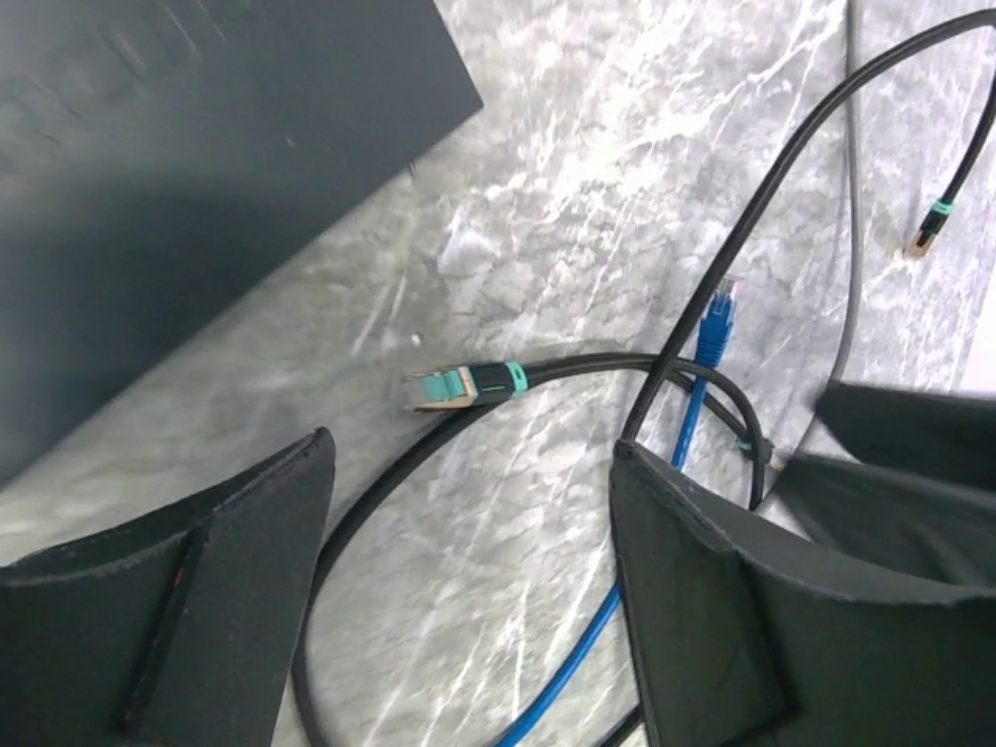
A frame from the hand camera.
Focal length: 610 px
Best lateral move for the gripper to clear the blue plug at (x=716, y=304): left.
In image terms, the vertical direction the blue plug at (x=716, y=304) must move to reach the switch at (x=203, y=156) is up.
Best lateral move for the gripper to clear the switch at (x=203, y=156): right.
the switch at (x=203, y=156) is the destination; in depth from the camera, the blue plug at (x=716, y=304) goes closer
